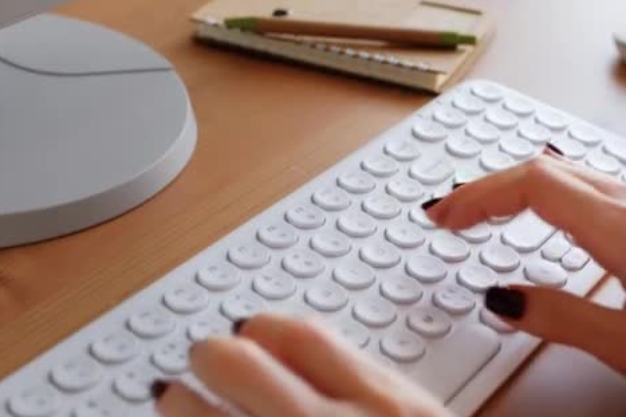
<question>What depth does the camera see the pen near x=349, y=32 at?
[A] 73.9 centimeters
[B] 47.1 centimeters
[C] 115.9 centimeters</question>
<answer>A</answer>
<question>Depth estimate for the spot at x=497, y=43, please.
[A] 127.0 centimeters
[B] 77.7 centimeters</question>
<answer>B</answer>
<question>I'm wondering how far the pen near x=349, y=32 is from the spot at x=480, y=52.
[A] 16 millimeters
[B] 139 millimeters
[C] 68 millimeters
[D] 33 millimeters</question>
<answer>C</answer>
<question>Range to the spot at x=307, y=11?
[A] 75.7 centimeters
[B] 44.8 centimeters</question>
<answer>A</answer>
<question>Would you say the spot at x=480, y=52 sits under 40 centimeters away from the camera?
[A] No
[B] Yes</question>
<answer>A</answer>
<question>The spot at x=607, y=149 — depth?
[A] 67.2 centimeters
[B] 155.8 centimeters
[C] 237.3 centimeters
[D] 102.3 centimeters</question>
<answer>A</answer>
